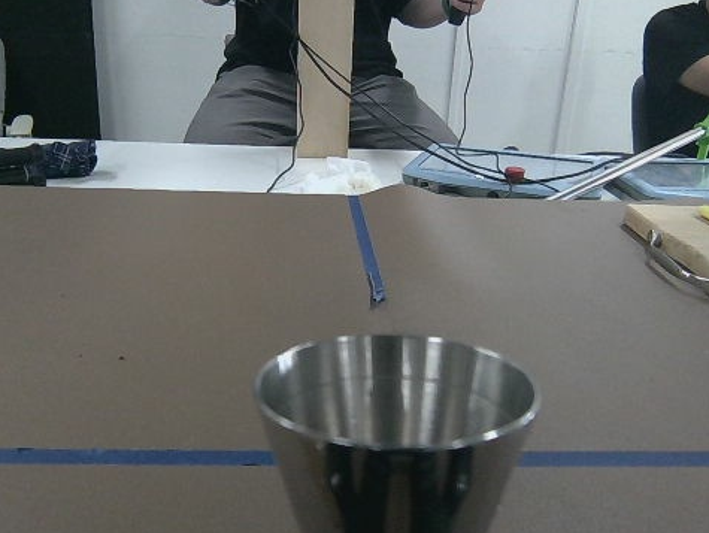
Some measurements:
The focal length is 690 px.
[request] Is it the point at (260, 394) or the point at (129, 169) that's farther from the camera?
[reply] The point at (129, 169)
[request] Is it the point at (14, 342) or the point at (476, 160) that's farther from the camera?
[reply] The point at (476, 160)
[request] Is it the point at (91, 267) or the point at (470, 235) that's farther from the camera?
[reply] The point at (470, 235)
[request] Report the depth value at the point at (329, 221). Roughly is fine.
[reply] 595mm
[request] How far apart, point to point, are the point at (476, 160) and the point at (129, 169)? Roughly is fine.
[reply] 570mm
